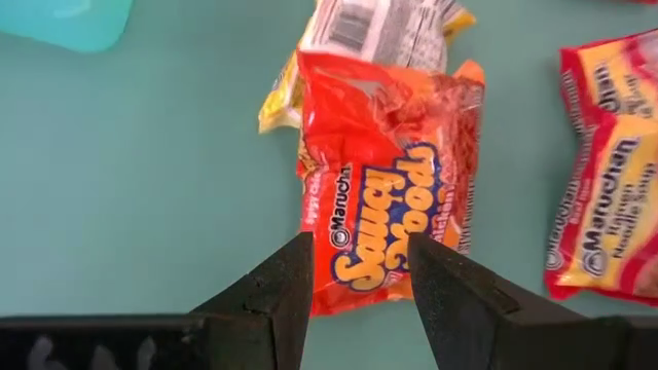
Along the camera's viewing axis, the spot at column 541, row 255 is 250 mm out.
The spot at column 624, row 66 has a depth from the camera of 256 mm.
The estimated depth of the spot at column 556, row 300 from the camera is 245 mm.
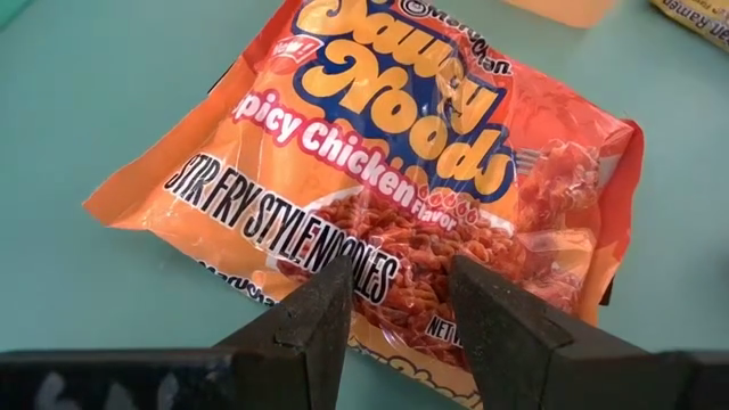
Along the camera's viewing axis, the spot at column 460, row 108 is 112 mm out.
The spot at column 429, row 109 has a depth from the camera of 109 mm.
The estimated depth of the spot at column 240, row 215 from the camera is 97 mm.
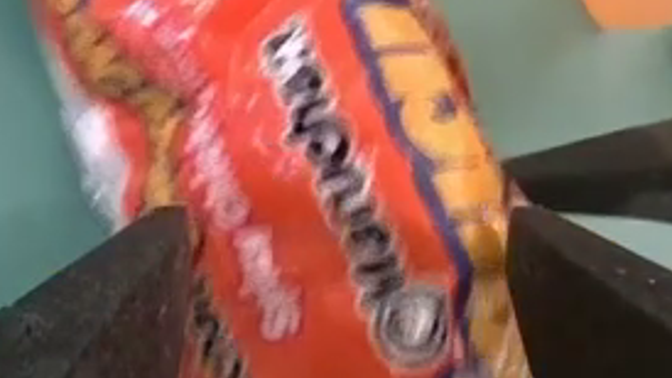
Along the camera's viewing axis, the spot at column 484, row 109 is 229 mm out.
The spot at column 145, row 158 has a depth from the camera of 115 mm.
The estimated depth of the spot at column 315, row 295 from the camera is 110 mm.
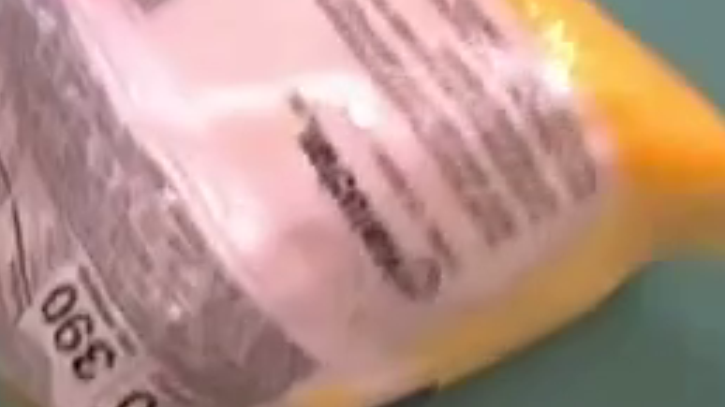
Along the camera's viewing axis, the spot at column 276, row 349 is 104 mm out.
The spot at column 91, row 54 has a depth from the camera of 116 mm.
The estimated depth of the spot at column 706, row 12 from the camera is 127 mm.
